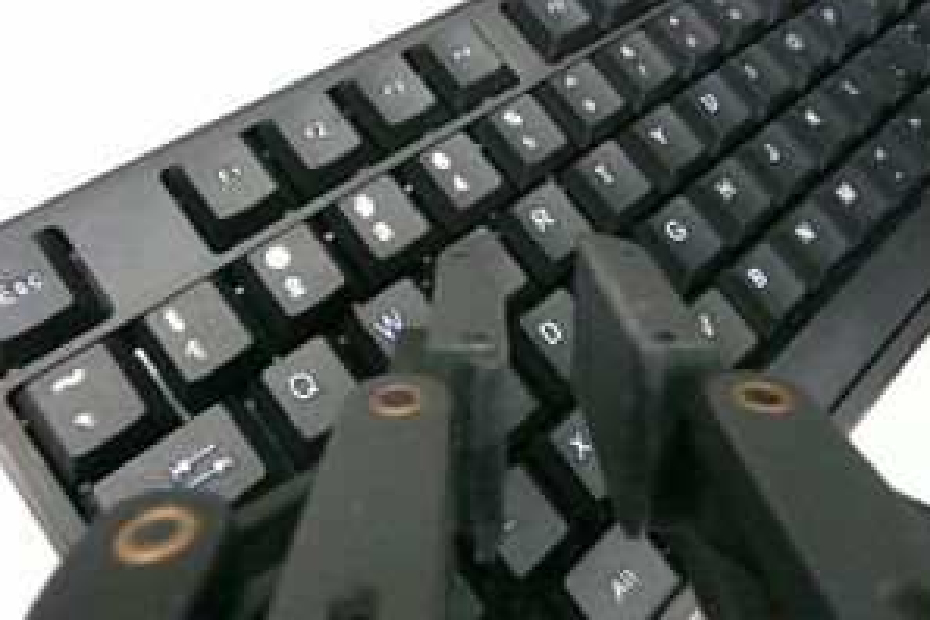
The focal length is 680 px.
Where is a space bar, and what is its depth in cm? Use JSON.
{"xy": [840, 342], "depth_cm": 14.8}
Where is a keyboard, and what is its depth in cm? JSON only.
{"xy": [158, 267], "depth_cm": 11.8}
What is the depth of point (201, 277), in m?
0.12
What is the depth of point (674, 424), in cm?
7.5
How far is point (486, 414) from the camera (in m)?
0.07
